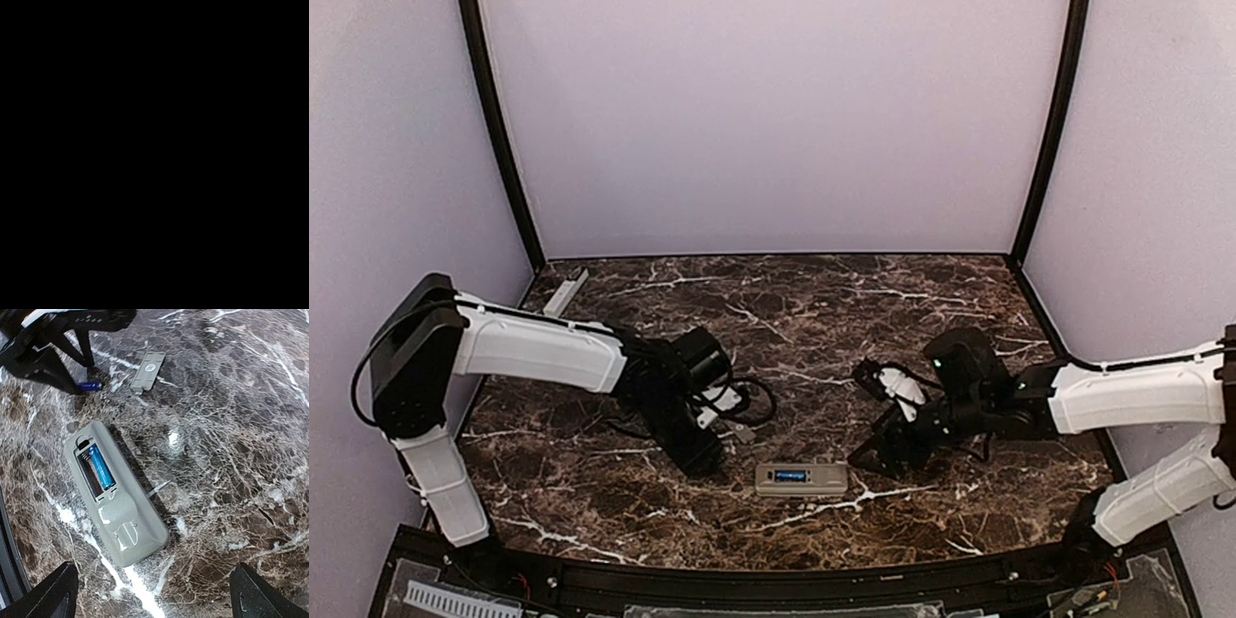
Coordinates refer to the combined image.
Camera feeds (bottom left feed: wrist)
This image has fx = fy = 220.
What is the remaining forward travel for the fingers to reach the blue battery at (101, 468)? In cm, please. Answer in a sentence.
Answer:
The gripper's remaining advance to be level with the blue battery at (101, 468) is 9.9 cm.
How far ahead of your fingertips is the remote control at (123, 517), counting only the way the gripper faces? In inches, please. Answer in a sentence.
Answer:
Projected onto the approach axis, the distance from the fingertips to the remote control at (123, 517) comes to 2.5 in.
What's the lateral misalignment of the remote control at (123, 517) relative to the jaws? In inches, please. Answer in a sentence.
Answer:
With respect to the gripper tips, the lateral displacement of the remote control at (123, 517) is 0.9 in to the left.
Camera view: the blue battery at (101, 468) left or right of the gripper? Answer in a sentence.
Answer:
In the photo, the blue battery at (101, 468) is found to the left of the gripper.
